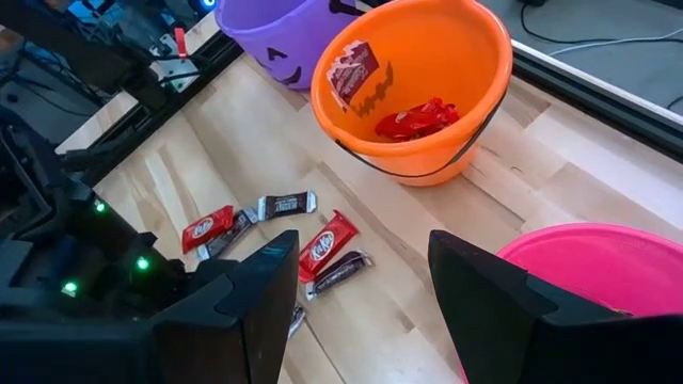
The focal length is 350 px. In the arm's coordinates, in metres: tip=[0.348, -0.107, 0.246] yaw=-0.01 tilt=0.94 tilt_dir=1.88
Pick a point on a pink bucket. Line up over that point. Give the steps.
Pink bucket: at (613, 262)
Spot straight below the gripper: (460, 337)
Error right in the picture ~ 0.109 m
Error up in the picture ~ 0.031 m
Picture right, in the arm's axes = (cos(yaw), sin(yaw)) = (cos(-0.01), sin(-0.01)) = (1.000, -0.010)
Picture up, in the arm's axes = (-sin(yaw), cos(yaw)) = (0.010, 1.000)
Move = error right * picture right + error up * picture up = 0.109 * (1.000, -0.010) + 0.031 * (0.010, 1.000) = (0.109, 0.030) m
Target = tip + move = (0.348, -0.107) + (0.109, 0.030) = (0.457, -0.077) m
Length of the move = sqrt(0.109**2 + 0.030**2) = 0.113 m
Already lined up (within 0.02 m)? 0.113 >= 0.02, so no
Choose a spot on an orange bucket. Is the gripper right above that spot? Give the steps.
Orange bucket: at (423, 49)
Spot straight below the gripper: (460, 337)
Error right in the picture ~ 0.015 m (measured in the arm's xy plane; from this camera angle, the point appears left of the landing spot)
Error up in the picture ~ 0.262 m
Picture right, in the arm's axes = (cos(yaw), sin(yaw)) = (cos(-0.01), sin(-0.01)) = (1.000, -0.010)
Picture up, in the arm's axes = (-sin(yaw), cos(yaw)) = (0.010, 1.000)
Move = error right * picture right + error up * picture up = 0.015 * (1.000, -0.010) + 0.262 * (0.010, 1.000) = (0.018, 0.262) m
Target = tip + move = (0.348, -0.107) + (0.018, 0.262) = (0.366, 0.155) m
Length of the move = sqrt(0.018**2 + 0.262**2) = 0.263 m
Lined up (within 0.02 m)? 0.263 >= 0.02, so no
